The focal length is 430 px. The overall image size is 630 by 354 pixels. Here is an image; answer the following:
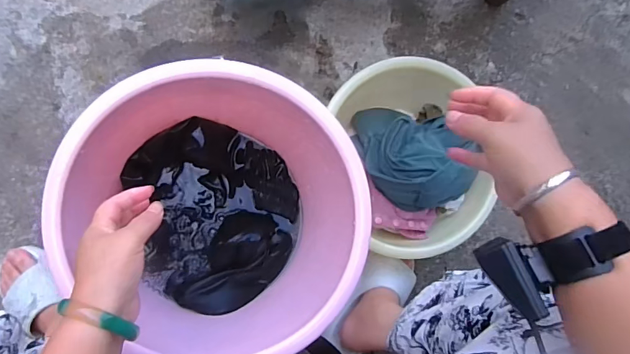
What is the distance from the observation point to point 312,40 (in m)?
0.787

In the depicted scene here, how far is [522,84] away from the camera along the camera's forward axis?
89.4 centimetres

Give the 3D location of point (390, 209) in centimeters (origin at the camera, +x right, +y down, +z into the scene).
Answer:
(12.2, 5.8, 73.5)

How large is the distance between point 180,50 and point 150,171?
264 mm

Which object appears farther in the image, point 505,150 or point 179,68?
point 179,68

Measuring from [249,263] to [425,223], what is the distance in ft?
1.060

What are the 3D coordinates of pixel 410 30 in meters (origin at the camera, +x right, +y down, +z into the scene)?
(0.168, -0.264, 0.845)

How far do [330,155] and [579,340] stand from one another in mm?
278

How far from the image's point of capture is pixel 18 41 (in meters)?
0.656

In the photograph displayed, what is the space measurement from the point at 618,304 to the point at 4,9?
85.9 cm

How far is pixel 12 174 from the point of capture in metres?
0.637

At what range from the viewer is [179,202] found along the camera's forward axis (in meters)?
0.581

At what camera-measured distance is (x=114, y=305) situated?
0.970 ft

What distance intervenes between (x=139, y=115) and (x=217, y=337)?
269 millimetres

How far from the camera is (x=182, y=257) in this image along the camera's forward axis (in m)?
0.580

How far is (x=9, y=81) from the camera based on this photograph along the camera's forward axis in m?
0.648

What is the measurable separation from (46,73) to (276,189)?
0.428 m

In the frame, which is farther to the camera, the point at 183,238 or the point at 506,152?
the point at 183,238

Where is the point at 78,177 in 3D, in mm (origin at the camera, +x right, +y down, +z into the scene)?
(-248, 1, 422)

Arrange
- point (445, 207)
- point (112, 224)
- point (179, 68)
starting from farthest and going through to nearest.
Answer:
point (445, 207)
point (179, 68)
point (112, 224)

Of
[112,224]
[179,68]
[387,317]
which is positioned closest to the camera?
[112,224]

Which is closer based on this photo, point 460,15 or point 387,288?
point 387,288

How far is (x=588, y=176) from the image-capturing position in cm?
93.2
